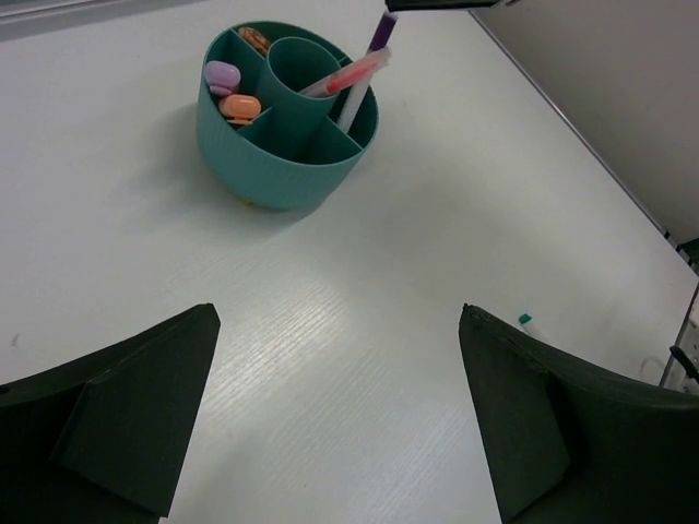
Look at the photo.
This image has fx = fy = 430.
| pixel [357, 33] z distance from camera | 56.2 centimetres |
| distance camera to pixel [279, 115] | 33.5 centimetres |
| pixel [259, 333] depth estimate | 35.7 centimetres |
